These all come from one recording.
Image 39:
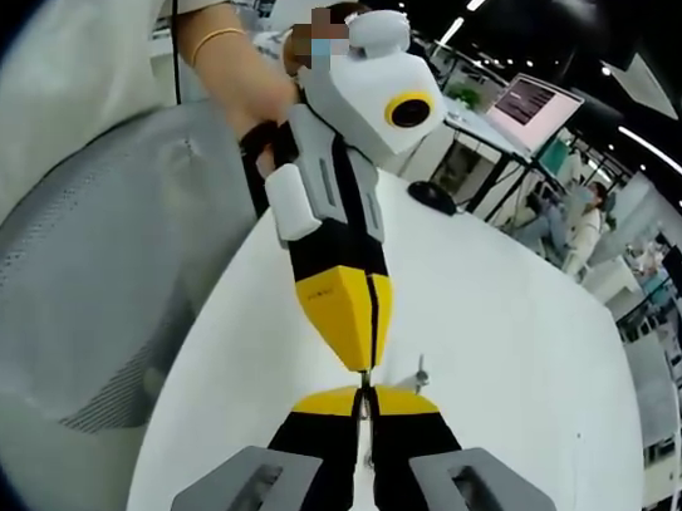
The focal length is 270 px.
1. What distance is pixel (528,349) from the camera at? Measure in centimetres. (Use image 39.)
32.8
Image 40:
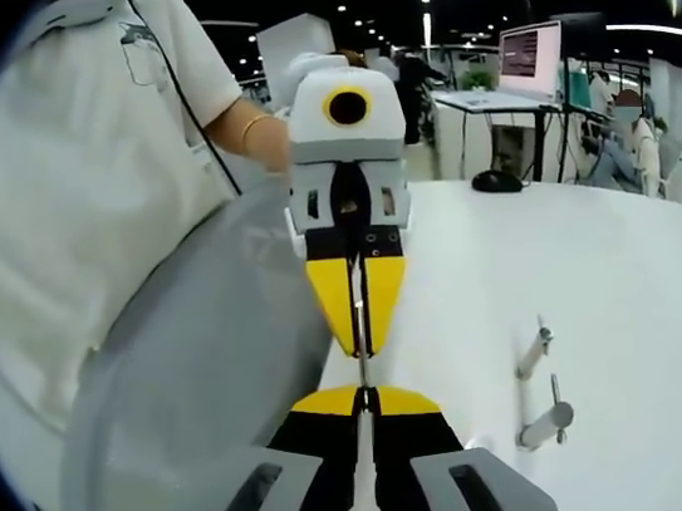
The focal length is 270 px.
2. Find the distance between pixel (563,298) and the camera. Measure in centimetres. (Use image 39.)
48.8
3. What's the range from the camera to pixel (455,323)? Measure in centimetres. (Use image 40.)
25.3
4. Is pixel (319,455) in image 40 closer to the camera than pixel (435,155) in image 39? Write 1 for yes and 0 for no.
1
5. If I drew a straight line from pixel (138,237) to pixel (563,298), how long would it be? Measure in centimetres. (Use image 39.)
80.5
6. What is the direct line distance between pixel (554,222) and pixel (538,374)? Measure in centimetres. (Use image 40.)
29.7
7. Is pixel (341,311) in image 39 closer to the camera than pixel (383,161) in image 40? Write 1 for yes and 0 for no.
1
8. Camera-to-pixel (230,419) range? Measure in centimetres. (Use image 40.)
21.0
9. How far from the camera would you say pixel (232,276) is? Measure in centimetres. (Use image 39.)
26.0
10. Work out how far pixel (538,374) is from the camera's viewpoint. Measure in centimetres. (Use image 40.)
17.8
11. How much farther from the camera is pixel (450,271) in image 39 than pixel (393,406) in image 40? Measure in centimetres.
29.9
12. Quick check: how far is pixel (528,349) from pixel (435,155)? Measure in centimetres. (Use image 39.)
185.8
